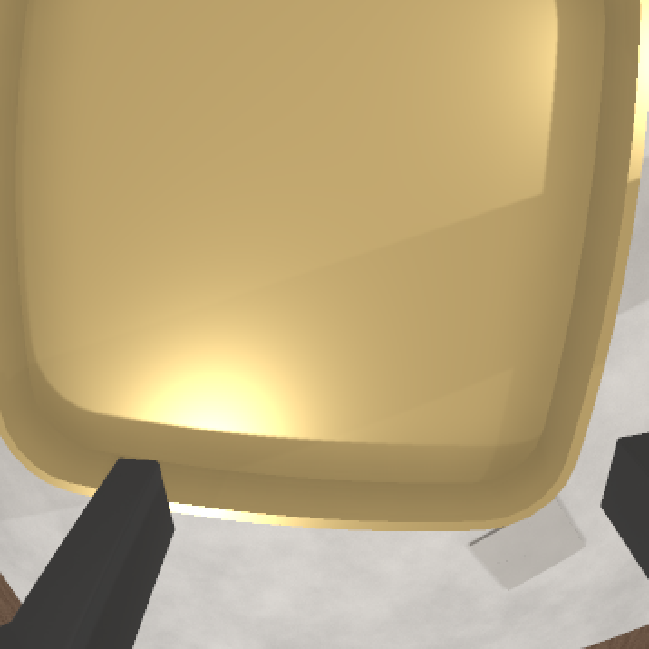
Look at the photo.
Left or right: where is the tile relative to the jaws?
right

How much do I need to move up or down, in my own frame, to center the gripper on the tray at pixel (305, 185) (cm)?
up by 4.8 cm

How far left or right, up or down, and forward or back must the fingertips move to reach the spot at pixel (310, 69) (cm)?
left by 2.2 cm, up by 9.9 cm, forward by 14.8 cm

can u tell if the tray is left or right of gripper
left

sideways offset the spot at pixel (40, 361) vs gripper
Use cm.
left by 17.3 cm

